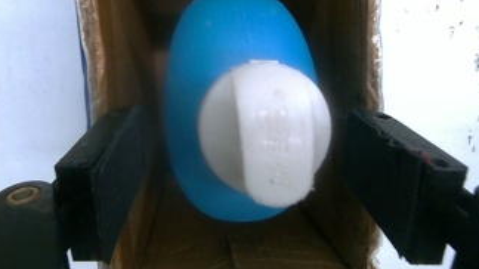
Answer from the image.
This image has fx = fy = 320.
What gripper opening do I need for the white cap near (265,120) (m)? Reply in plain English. From the image, the width of the white cap near (265,120) is estimated at 0.032 meters.
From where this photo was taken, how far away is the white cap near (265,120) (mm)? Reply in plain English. The z-distance from the camera to the white cap near (265,120) is 71 millimeters.
